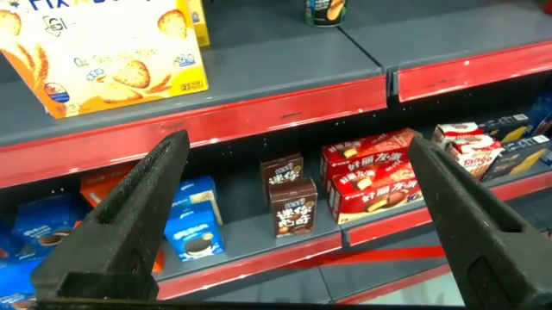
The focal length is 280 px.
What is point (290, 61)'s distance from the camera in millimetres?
376

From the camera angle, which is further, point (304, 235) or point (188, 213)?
point (304, 235)

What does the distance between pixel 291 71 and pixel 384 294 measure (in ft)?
3.073

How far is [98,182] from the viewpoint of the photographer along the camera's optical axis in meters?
0.565

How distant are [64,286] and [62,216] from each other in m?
0.689

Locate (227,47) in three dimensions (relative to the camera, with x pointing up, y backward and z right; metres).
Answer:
(0.159, -0.411, -0.066)

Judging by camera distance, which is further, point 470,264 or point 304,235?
point 304,235

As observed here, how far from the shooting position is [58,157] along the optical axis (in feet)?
0.999

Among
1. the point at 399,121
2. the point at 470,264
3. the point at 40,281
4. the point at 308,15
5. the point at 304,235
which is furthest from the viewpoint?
the point at 399,121

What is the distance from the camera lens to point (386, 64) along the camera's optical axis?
1.184 feet

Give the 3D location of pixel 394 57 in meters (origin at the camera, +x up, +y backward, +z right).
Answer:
(0.132, -0.373, 0.157)

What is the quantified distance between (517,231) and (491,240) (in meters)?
0.011

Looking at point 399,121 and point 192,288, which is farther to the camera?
point 399,121

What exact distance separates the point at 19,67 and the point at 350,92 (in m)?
0.339

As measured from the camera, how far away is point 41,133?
29.4 centimetres

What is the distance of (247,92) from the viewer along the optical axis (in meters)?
0.328

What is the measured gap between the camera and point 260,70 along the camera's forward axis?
1.194 ft

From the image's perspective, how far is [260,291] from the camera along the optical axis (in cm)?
94.2

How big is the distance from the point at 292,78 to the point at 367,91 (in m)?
0.095

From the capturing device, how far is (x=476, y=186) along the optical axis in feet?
0.313

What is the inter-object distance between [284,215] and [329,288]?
506 mm

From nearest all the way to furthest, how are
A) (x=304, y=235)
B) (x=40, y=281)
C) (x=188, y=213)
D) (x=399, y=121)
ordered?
(x=40, y=281), (x=188, y=213), (x=304, y=235), (x=399, y=121)

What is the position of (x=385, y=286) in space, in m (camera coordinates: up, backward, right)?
(-0.429, -0.968, 0.378)
